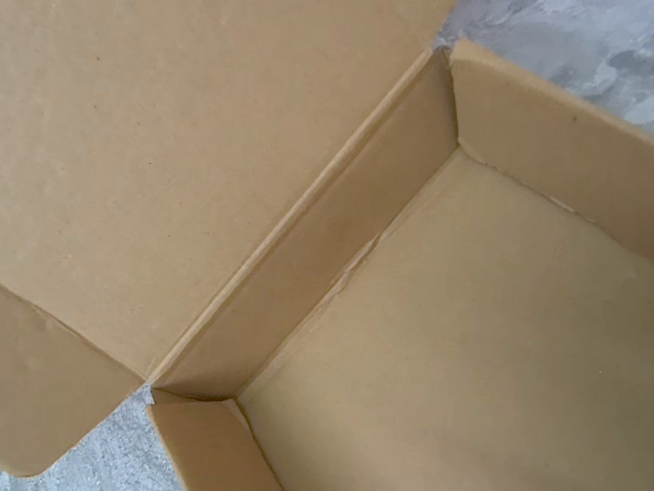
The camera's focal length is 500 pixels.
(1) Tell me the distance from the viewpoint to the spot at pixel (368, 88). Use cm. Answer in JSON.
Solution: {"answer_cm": 16.1}
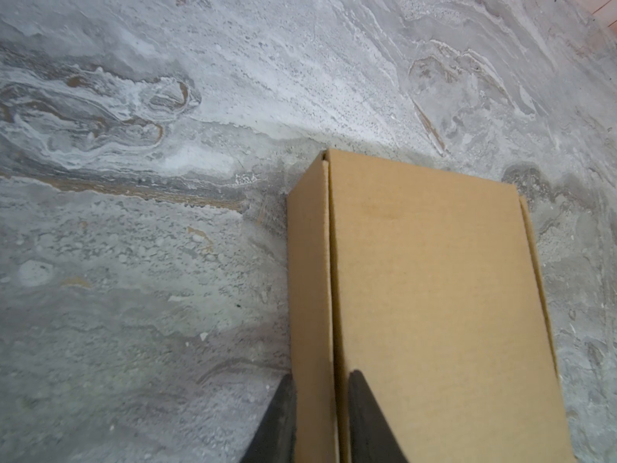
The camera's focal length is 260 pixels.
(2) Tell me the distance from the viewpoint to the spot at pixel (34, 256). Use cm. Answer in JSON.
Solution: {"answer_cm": 11.2}
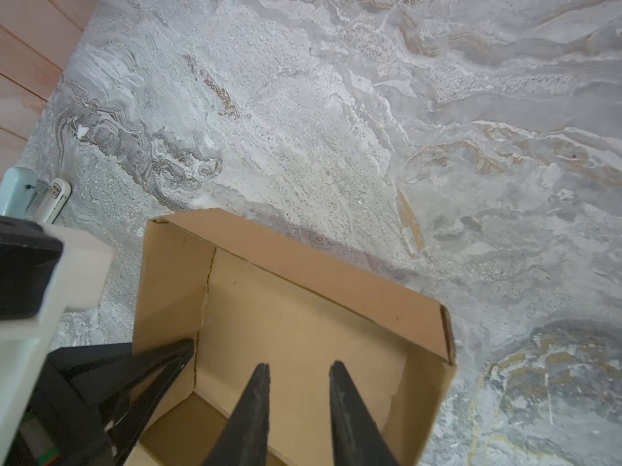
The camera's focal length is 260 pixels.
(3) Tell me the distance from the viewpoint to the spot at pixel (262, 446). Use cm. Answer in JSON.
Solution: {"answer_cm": 8.0}
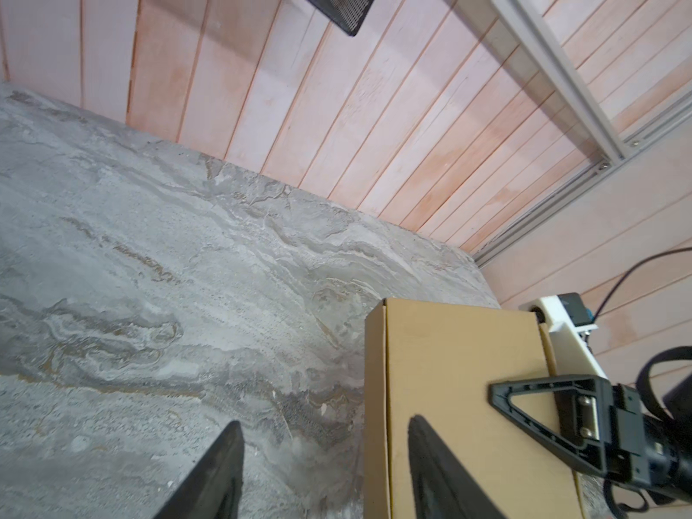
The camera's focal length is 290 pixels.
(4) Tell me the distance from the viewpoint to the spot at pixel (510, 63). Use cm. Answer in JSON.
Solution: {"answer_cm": 50.2}
